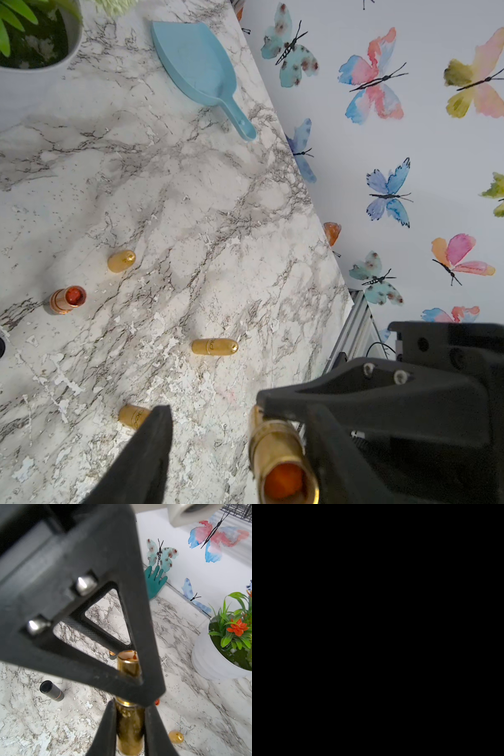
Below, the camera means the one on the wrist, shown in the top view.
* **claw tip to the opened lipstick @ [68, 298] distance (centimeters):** 18.4
